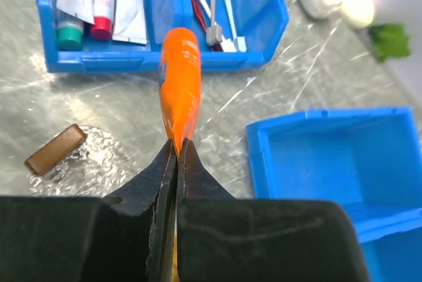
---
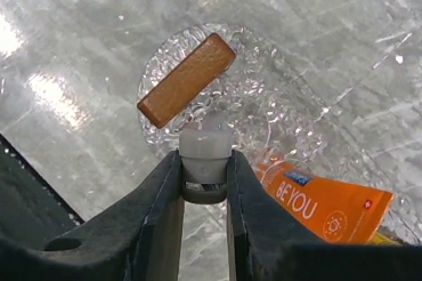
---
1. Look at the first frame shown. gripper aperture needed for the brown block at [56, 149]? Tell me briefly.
Around 2.1 cm, I'd say.
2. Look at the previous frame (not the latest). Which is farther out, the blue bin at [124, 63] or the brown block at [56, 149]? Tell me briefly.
The blue bin is more distant.
